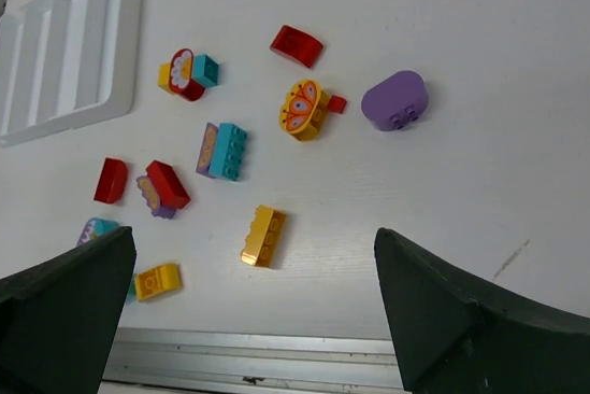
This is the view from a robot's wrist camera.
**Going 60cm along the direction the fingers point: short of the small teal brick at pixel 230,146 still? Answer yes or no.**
no

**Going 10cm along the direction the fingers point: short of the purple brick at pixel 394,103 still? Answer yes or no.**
yes

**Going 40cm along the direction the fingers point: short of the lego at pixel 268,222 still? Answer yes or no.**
no

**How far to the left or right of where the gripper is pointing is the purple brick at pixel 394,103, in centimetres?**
right 12.5

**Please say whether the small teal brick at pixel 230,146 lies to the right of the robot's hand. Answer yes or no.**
no

